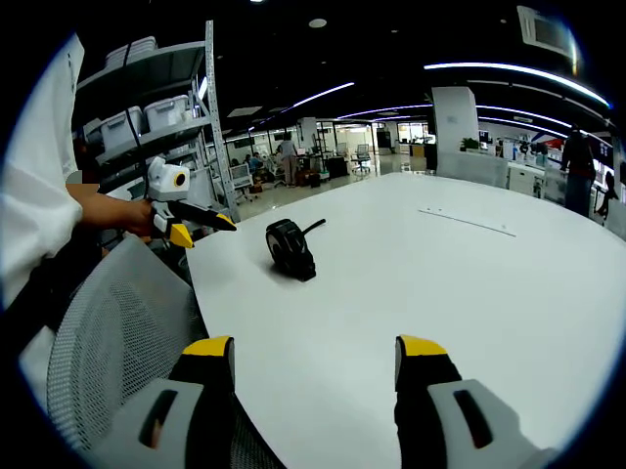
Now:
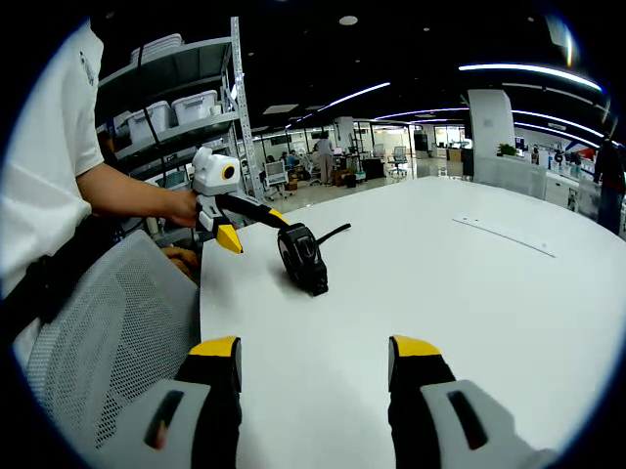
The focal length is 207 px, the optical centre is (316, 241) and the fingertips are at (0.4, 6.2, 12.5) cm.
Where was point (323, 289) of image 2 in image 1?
[311, 274]
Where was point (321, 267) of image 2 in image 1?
[308, 256]
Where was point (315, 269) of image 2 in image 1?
[303, 257]
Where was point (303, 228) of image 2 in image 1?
[290, 222]
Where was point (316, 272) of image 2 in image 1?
[304, 260]
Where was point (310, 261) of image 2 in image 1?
[299, 251]
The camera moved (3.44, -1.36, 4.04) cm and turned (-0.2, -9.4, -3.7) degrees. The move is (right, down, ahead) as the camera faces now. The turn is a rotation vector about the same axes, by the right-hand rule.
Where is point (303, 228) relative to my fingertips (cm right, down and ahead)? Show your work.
In image 1: (290, 222)
Lens distortion: small
With the camera's turn undone = (290, 222) rotated by (0.2, 9.4, 3.7) degrees = (325, 221)
Disparity in x = 325 - 303 = 22 px
Pixels from centre = 325 - 316 = 9 px
Depth = (focal length * move right - pixels from centre * move ahead) / disparity = (207 * 3.44 - 9 * 4.04) / 22 = (712.08 - 36.36) / 22 = 675.72 / 22 = 30.7 cm
Right of the camera = (x - centre x) * depth / focal length = (303 - 316) * 30.7 / 207 = -1.9 cm
Down from the camera = (y - centre y) * depth / focal length = (228 - 241) * 30.7 / 207 = -1.9 cm
From the fingertips = (right, down, depth) - fingertips = (-1.9, -1.9, 30.7) - (0.4, 6.2, 12.5) = (-2.3, -8.1, 18.2) cm
Between the fingers? no
